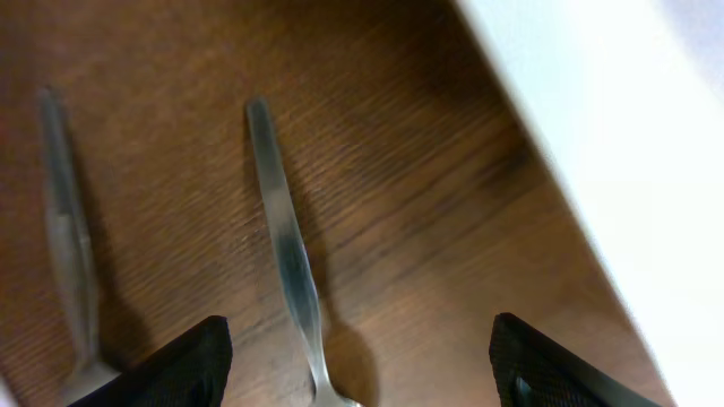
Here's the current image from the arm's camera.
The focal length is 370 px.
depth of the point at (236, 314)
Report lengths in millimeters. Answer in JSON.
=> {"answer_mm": 135}
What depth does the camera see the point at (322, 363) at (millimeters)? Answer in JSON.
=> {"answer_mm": 138}
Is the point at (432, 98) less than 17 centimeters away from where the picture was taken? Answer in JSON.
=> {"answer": true}
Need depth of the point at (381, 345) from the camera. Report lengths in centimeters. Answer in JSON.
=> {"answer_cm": 13.7}
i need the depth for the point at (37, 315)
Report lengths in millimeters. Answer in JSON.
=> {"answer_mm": 137}
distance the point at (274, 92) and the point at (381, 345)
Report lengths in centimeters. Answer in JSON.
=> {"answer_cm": 9.7}
